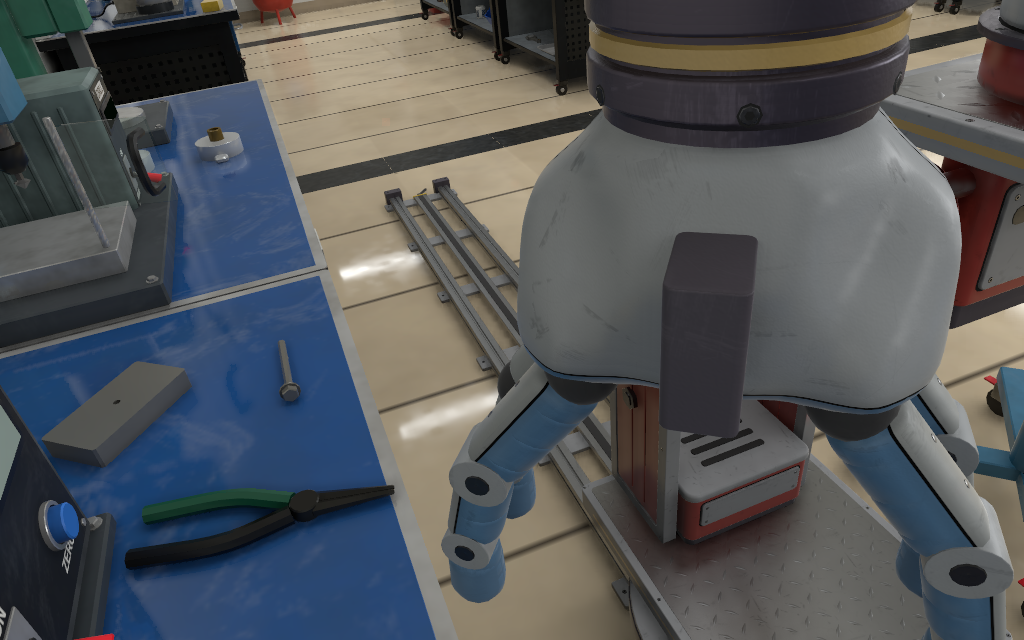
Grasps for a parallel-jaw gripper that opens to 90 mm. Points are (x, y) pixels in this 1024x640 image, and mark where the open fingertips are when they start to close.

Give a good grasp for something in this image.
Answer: [[234, 568], [266, 485]]

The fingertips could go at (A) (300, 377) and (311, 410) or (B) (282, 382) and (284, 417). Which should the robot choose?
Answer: B

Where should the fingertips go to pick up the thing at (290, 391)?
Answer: [[257, 412], [324, 382]]

